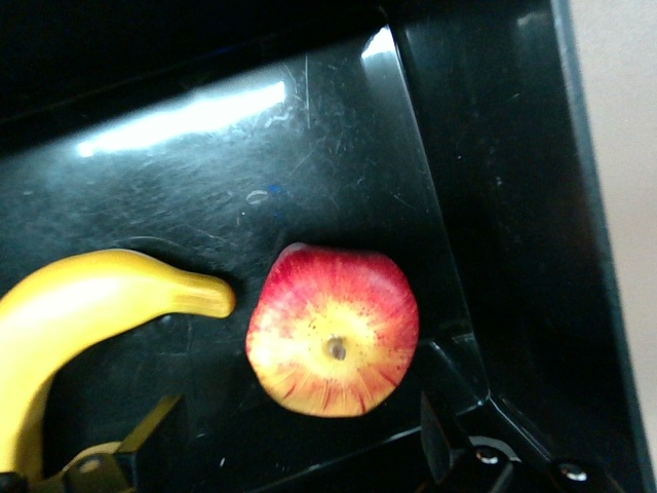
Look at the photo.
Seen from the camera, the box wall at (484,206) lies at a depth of 0.160 metres.
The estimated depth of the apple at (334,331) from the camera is 0.142 metres.
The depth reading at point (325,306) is 0.139 metres.
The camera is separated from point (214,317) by 0.200 metres.
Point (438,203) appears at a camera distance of 0.202 metres.
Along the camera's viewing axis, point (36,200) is 0.181 metres out.
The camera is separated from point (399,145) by 0.195 metres.
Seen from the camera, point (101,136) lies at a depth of 0.178 metres.
